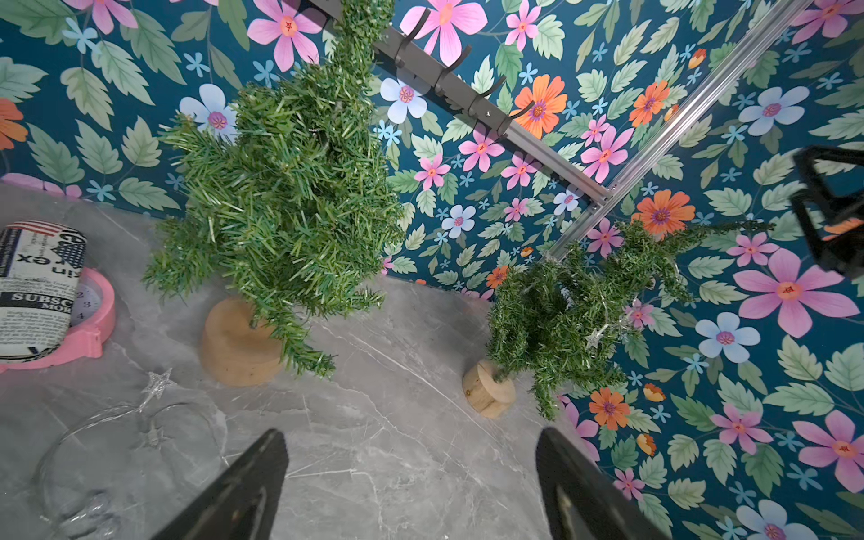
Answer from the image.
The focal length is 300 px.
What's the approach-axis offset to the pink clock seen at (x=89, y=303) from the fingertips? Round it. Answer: 22 centimeters.
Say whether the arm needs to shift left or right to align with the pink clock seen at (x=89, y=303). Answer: Left.
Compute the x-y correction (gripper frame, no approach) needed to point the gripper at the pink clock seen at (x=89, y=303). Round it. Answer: 36 centimeters left, 9 centimeters down.
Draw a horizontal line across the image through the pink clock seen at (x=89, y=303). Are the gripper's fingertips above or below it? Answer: Below.
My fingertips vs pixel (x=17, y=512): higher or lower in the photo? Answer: Higher.
